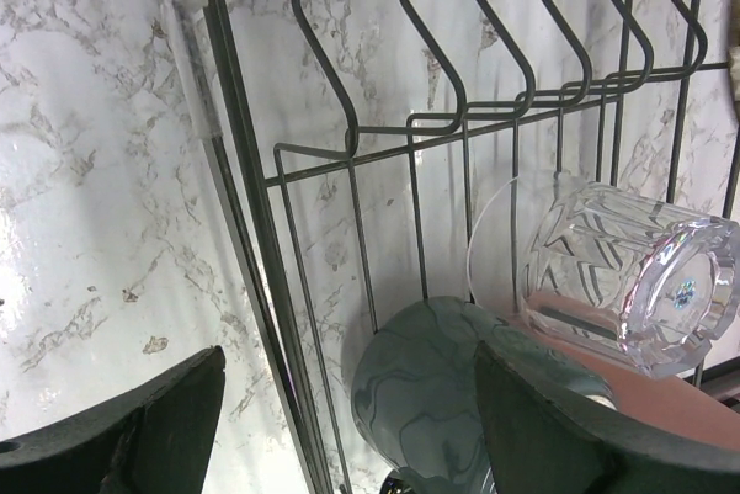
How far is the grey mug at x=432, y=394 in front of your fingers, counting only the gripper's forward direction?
12 mm
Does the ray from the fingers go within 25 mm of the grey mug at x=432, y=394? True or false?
false
